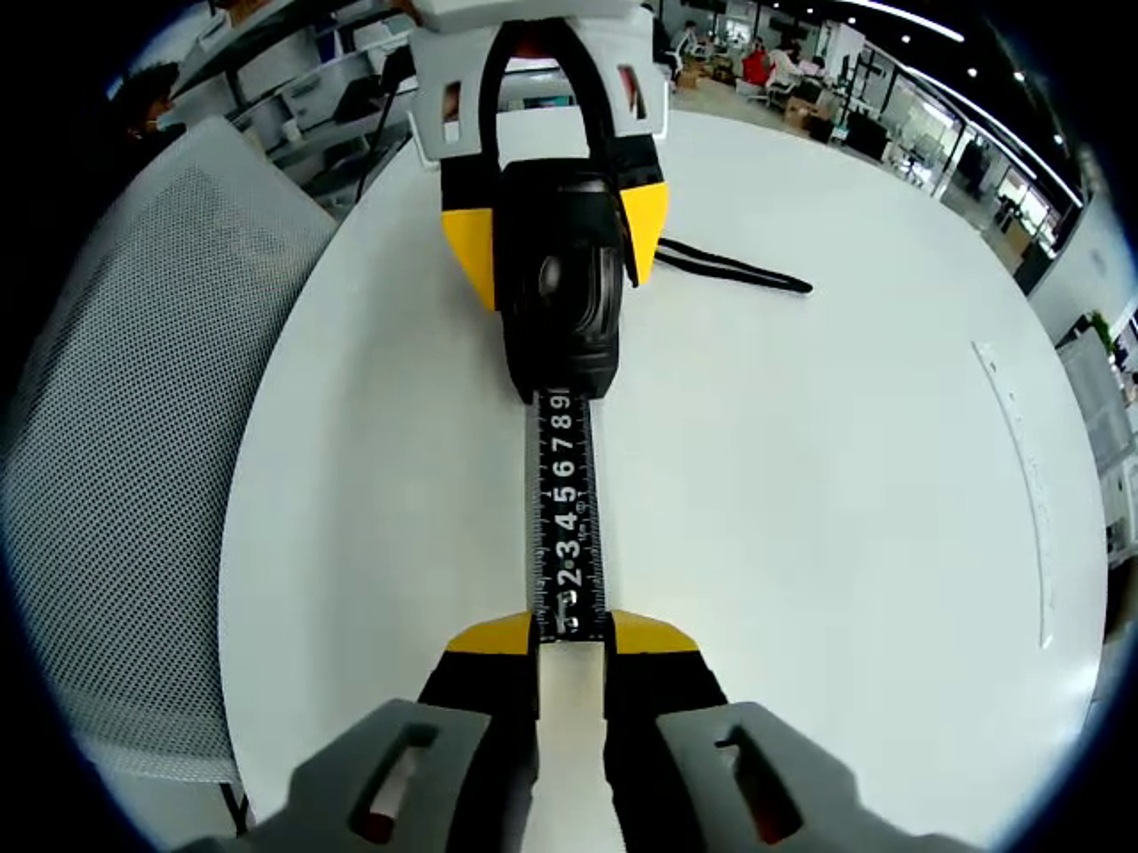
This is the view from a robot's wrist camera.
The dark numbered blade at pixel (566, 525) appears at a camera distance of 12.8 cm.
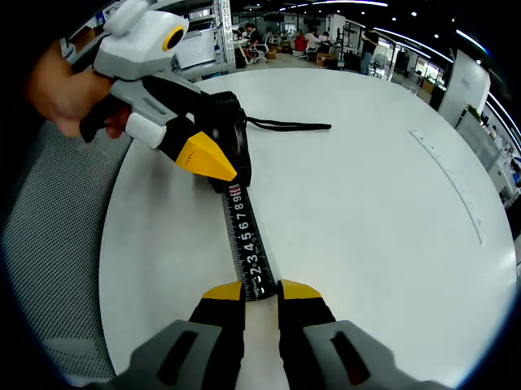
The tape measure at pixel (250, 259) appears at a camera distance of 12.1 cm.
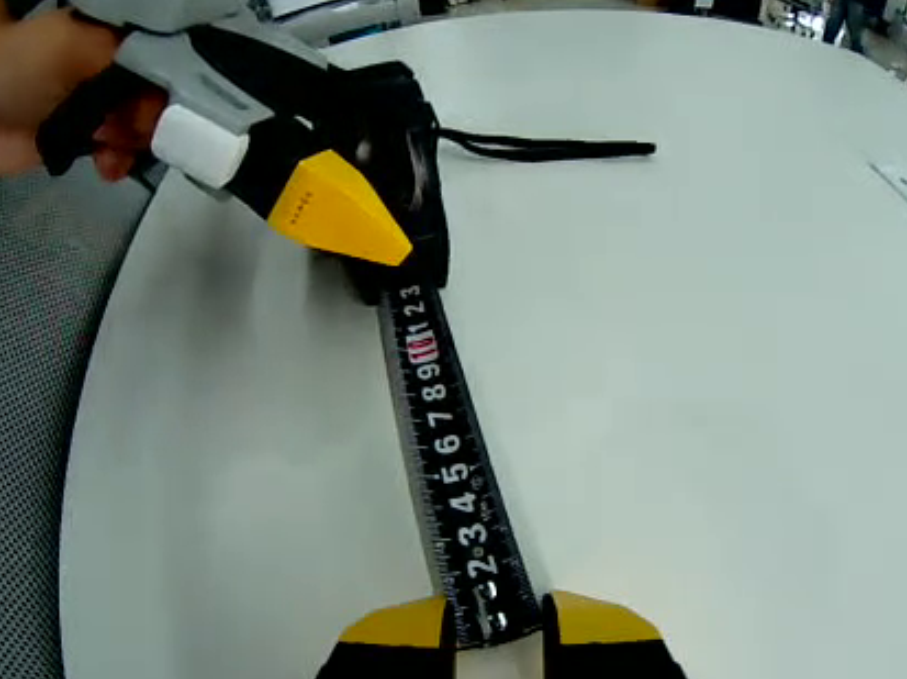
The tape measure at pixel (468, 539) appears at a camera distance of 12.1 cm.
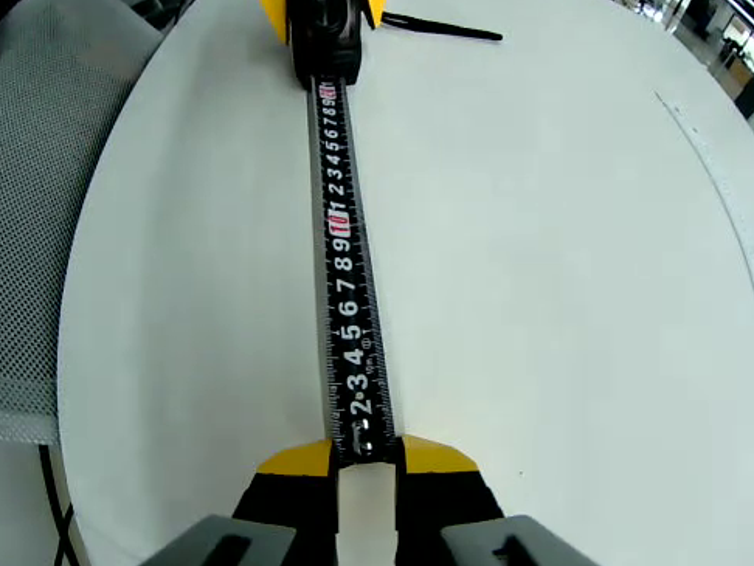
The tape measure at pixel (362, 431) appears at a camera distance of 11.4 cm.
